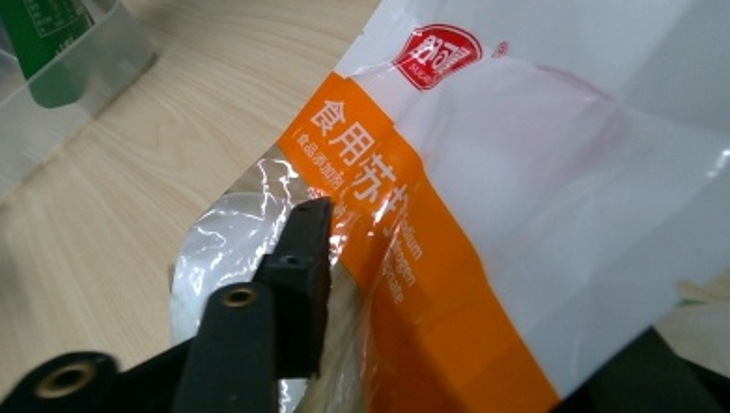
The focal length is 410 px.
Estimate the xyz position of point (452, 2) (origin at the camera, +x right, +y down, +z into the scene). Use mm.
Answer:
(28, -66, 131)

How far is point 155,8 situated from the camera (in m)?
0.423

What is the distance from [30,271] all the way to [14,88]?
23.8 centimetres

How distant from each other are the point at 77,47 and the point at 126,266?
0.188 meters

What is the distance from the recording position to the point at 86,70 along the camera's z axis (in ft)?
1.012

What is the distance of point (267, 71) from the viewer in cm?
28.1

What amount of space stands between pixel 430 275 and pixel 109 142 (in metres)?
0.313

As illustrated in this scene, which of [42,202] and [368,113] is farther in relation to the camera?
[42,202]

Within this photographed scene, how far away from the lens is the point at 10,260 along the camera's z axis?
0.877 feet

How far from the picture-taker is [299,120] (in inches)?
5.92

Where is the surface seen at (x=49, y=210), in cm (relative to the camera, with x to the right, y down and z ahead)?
(-22.7, 0.3, 28.4)

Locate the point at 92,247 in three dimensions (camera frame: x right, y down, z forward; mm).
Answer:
(-168, 25, 245)

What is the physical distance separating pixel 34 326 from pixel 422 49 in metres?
0.255

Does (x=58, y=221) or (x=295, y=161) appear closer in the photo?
(x=295, y=161)

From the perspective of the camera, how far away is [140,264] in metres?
0.221

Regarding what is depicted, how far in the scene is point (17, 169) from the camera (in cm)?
30.3

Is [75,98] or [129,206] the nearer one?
[129,206]

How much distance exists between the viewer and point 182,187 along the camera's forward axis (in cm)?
24.5

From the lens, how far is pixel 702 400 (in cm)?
5.1

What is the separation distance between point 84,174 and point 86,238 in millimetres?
67

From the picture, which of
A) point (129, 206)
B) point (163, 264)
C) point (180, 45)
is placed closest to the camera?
point (163, 264)

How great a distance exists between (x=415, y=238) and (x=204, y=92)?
10.12 inches

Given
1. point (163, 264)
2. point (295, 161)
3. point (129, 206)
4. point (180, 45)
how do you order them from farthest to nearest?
point (180, 45) → point (129, 206) → point (163, 264) → point (295, 161)
